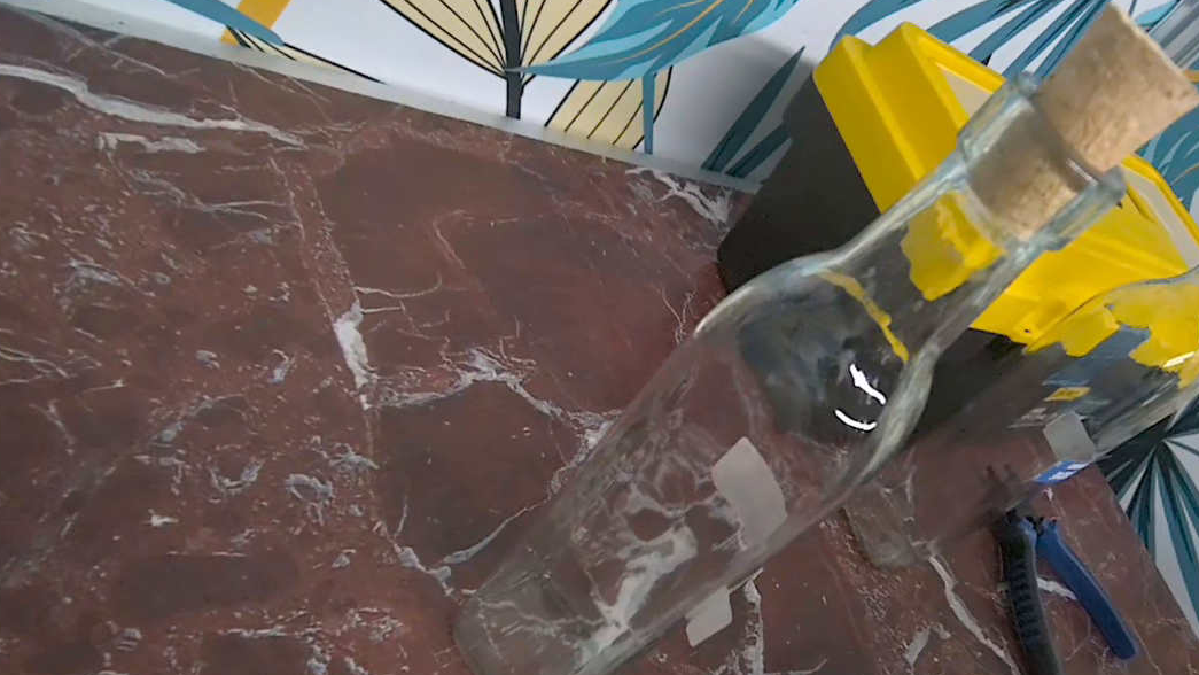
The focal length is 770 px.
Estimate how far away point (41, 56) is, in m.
0.328
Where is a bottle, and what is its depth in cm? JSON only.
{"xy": [779, 408], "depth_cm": 17.9}
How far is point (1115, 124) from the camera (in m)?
0.135
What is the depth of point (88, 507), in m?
0.255
